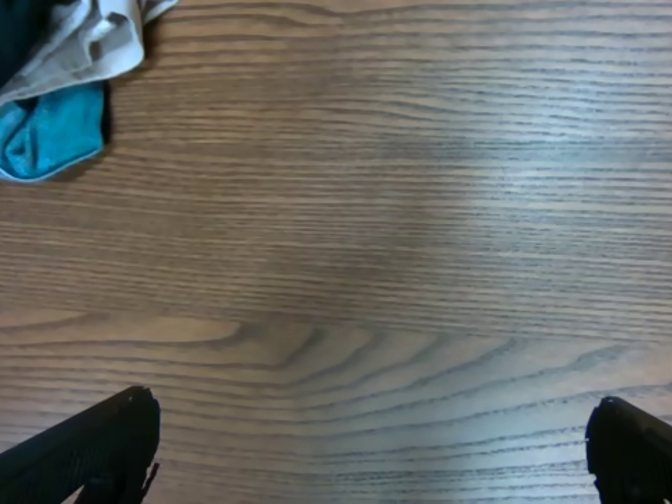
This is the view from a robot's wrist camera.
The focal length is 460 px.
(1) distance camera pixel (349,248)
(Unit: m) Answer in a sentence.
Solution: The distance between the lens and pixel (349,248) is 0.220 meters.
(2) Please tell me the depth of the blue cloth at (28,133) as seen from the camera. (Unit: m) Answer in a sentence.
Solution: Looking through the camera, the blue cloth at (28,133) is about 0.221 meters away.
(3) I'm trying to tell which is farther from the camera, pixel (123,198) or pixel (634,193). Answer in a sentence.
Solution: Comparing how far pixel (123,198) and pixel (634,193) are from the camera, the farther is pixel (123,198).
